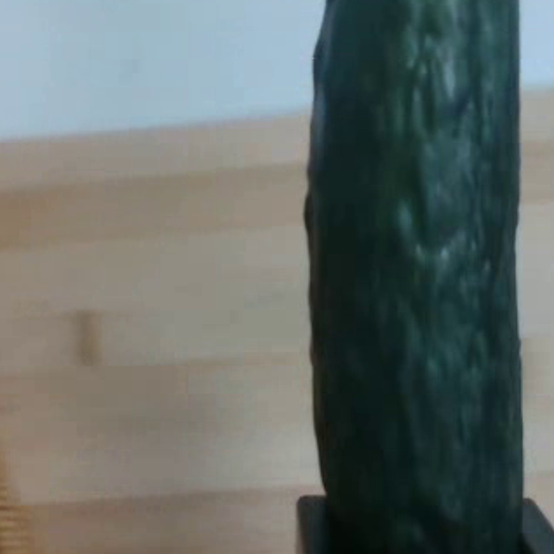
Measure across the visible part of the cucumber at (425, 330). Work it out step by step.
Physical size ≈ 2.9 cm
Opposite edges: (312, 332), (517, 329)
Size in the image = √((517 − 312)² + (332 − 329)²) = 205 px
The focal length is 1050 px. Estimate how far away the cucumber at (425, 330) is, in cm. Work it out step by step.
Distance from the camera = focal length × physical size / size in the image = 1050 × 2.9 / 205 = 14.9 cm
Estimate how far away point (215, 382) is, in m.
0.380
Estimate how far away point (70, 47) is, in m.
0.410
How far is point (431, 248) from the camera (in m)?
0.144
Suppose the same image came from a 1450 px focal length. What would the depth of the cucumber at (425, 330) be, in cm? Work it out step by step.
Distance from the camera = focal length × physical size / size in the image = 1450 × 2.9 / 205 = 20.5 cm
